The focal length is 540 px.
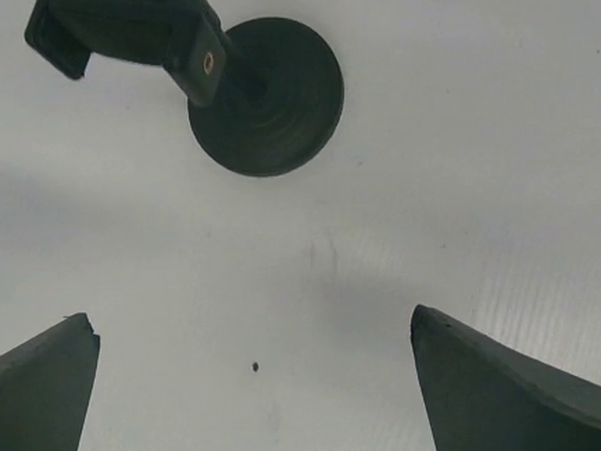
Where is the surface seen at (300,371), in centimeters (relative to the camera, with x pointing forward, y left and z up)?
(36.5, 0.0, -9.9)

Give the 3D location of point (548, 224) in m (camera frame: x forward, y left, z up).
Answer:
(0.343, -0.151, 0.000)

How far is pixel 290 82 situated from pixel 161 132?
0.351ft

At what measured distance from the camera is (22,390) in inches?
3.82

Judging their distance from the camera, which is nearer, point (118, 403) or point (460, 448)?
point (460, 448)

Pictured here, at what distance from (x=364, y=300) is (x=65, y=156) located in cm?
26.0

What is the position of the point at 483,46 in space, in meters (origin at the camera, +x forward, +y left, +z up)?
(0.362, -0.117, 0.114)

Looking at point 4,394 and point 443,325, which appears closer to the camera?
point 4,394

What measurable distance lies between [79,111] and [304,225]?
206mm

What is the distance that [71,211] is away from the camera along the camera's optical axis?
16.39 inches

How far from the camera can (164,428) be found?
1.254ft

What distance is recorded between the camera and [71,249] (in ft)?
1.356

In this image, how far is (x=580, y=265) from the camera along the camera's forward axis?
337 mm

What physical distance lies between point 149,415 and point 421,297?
214 mm

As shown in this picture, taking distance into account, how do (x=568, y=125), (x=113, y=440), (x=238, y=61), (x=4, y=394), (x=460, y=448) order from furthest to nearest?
1. (x=113, y=440)
2. (x=568, y=125)
3. (x=238, y=61)
4. (x=460, y=448)
5. (x=4, y=394)

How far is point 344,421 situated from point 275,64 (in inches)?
9.63

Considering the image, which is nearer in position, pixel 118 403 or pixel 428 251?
pixel 428 251

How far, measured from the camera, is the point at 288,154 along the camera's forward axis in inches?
14.63

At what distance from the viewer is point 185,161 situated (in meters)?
0.399

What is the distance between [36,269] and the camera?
1.373 ft

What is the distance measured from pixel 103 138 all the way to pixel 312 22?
18.0cm

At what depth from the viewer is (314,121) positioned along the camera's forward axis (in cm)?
36.9

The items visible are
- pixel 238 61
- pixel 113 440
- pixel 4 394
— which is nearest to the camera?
pixel 4 394
